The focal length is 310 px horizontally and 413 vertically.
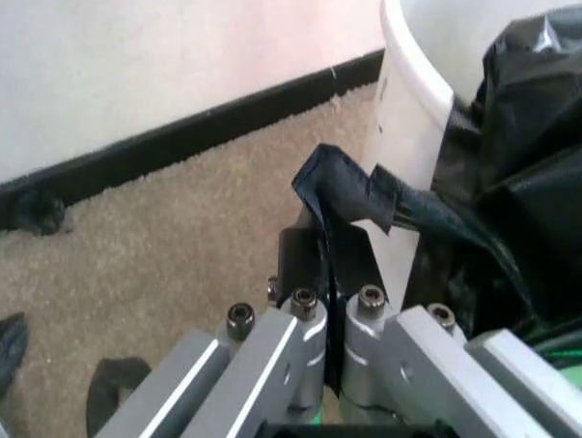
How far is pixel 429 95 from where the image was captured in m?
0.16

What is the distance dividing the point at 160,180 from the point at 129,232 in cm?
7.4

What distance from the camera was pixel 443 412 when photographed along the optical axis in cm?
6.7

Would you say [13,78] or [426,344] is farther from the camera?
[13,78]

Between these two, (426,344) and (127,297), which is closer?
(426,344)

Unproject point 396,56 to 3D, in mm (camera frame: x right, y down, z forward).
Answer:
(60, -69, 178)

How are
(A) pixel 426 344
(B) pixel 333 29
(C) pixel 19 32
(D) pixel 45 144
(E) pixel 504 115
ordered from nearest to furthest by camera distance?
(A) pixel 426 344 < (E) pixel 504 115 < (C) pixel 19 32 < (D) pixel 45 144 < (B) pixel 333 29

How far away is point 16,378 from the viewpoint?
0.988 ft

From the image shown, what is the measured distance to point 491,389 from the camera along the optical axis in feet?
0.21

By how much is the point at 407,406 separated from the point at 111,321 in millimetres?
350

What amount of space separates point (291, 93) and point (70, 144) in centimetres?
31.8

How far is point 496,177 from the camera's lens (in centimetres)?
11.4

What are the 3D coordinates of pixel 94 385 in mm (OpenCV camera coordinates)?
(-196, 124, 308)

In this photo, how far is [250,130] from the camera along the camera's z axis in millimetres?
512

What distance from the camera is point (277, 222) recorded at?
44.1 centimetres

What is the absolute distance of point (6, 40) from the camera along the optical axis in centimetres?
28.4

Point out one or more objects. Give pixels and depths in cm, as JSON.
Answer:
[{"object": "garbage bag", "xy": [522, 224], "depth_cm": 10.7}]

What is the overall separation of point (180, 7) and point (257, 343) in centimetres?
36.6
